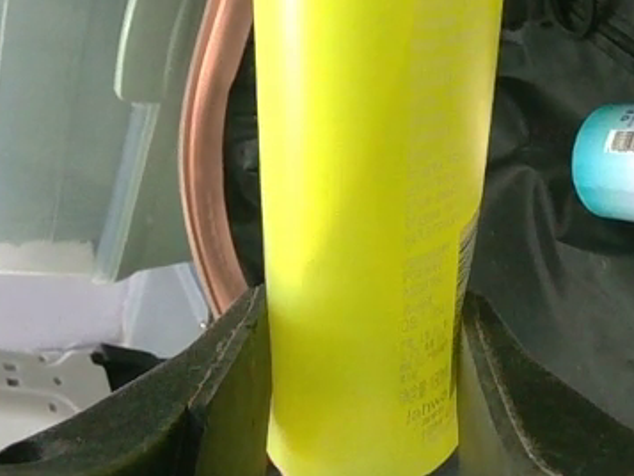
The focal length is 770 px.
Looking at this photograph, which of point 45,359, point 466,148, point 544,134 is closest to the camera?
point 466,148

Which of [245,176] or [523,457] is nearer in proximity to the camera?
[523,457]

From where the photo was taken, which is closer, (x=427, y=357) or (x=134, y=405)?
(x=134, y=405)

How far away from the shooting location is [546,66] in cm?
34.0

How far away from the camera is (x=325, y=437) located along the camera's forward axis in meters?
0.129

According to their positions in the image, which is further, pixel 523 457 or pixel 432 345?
pixel 432 345

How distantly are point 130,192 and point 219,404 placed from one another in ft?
1.456

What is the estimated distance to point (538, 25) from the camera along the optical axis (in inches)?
13.48

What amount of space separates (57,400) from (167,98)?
7.29 inches

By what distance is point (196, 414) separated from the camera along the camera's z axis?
0.285 ft

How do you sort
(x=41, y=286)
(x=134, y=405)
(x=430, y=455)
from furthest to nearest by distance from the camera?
(x=41, y=286) > (x=430, y=455) > (x=134, y=405)

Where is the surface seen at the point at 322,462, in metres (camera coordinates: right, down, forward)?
(0.001, 0.038, 0.132)

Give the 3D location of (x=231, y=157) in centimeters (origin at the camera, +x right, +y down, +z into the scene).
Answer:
(-4.6, -4.5, 43.0)

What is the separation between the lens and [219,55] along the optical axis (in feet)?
1.300

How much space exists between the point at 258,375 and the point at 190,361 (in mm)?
15

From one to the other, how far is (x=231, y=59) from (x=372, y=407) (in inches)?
11.96

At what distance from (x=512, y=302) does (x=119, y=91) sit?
258 millimetres

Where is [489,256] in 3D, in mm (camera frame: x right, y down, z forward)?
(79, 8, 345)

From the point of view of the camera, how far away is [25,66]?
1.507ft

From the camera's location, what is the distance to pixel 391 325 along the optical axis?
4.70 inches

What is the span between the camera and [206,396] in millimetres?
91

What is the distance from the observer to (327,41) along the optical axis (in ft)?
0.325
